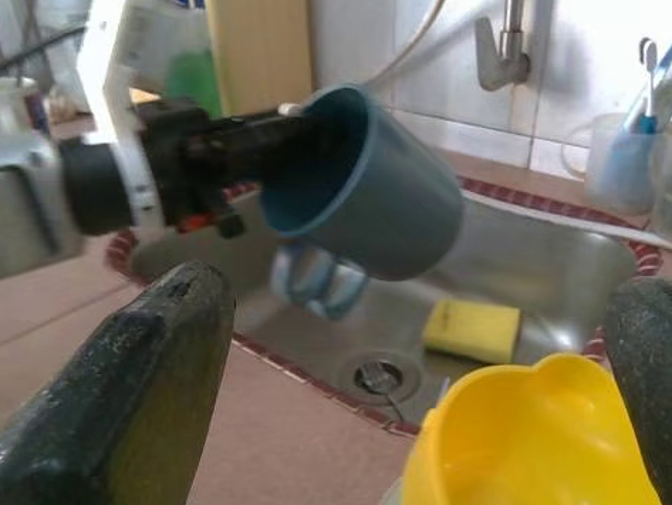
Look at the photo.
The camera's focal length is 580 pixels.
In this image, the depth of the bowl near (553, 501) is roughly 8.3 in.
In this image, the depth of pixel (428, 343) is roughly 24.0 in.
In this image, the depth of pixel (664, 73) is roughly 17.6 in.
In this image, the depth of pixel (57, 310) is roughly 16.9 in.
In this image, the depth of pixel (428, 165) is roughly 11.8 in.
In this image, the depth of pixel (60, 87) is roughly 34.2 in.
